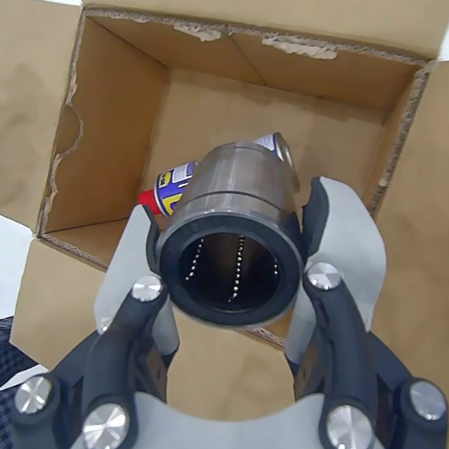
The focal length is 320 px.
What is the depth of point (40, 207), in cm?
33.0
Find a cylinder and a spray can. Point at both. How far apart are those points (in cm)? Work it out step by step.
Cylinder: pixel (229, 251), depth ≈ 12.5 cm
Spray can: pixel (169, 184), depth ≈ 37.7 cm
Offset across the image ≈ 8.7 cm
Depth offset = 37.7 − 12.5 = 25.2 cm
Straight-line distance = √(offset across the image² + depth offset²) = √(8.7² + 25.2²) = 26.7 cm
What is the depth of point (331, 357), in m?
0.072
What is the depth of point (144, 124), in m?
0.429
